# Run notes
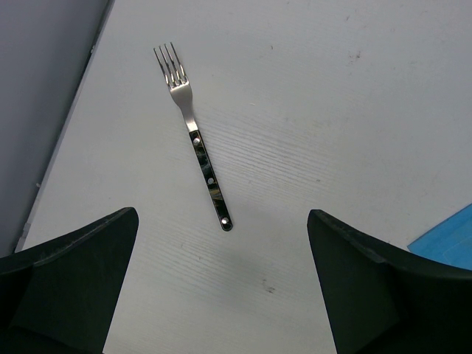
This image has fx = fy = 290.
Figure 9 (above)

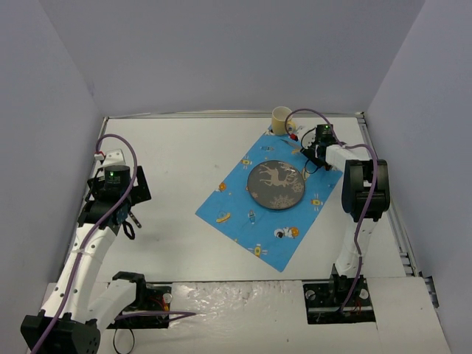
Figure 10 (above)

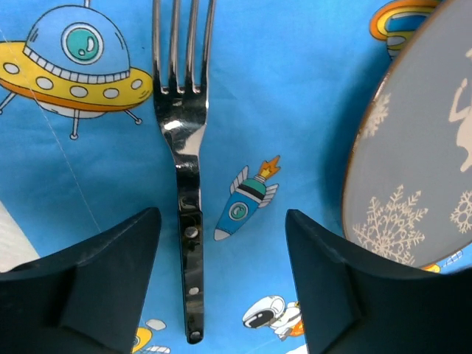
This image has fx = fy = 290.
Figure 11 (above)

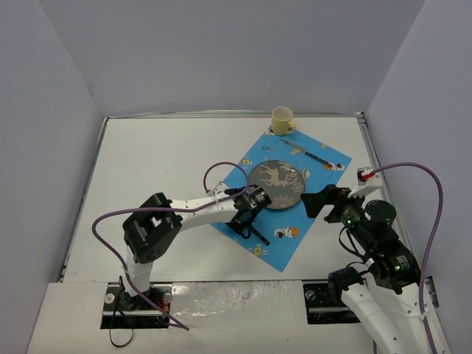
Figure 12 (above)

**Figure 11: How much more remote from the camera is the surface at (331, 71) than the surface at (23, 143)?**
Approx. 3.2 cm

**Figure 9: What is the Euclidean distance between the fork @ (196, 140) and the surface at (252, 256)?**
Approx. 14.1 cm

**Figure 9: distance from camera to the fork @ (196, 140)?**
Approx. 31.5 cm

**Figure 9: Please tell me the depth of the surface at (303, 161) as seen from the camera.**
Approx. 31.6 cm

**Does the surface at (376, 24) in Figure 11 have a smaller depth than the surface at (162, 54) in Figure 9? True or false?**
True

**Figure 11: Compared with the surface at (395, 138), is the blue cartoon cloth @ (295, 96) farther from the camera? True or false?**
False

